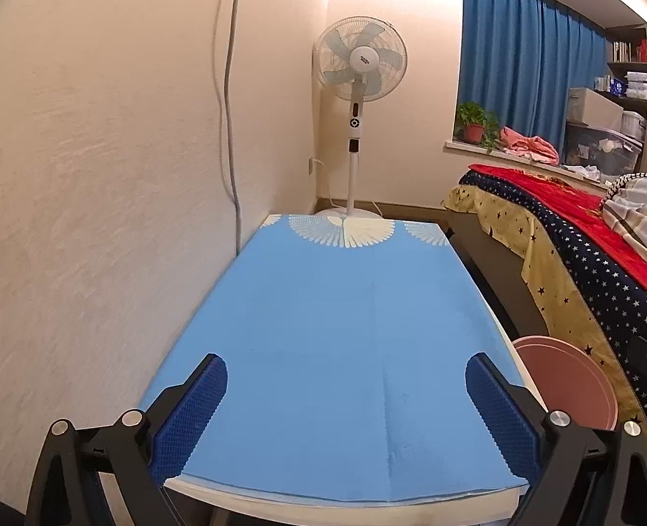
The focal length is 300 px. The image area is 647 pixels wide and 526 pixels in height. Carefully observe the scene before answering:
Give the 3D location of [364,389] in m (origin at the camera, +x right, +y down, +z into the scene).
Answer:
(0.046, 0.145, 0.319)

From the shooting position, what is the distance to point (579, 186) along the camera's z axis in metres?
1.500

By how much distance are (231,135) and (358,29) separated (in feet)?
3.386

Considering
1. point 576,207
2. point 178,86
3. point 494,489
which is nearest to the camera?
point 494,489

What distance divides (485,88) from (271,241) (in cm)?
226.6

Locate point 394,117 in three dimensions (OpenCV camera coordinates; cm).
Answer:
(38.8, -82.7, 151.5)

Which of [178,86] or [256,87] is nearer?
[178,86]

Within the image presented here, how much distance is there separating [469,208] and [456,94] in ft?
2.727

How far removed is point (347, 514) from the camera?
7.45 inches

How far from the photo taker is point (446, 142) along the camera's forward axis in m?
1.556

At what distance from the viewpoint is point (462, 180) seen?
1.231 metres

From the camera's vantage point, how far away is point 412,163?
5.366 ft

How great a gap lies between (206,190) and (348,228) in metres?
0.383

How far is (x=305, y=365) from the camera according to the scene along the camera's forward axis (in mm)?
352

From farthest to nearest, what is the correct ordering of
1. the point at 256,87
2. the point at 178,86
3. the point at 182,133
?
1. the point at 256,87
2. the point at 182,133
3. the point at 178,86

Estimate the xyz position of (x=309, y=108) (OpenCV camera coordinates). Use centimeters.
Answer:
(-7.3, -70.6, 124.7)

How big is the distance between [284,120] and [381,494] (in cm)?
92.0

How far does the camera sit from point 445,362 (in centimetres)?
35.1

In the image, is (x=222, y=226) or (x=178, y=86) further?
(x=222, y=226)

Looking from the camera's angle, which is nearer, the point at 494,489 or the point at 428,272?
the point at 494,489

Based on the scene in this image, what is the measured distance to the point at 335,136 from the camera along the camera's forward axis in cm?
160.9

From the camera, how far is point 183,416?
74mm

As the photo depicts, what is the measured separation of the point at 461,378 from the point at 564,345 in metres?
0.282
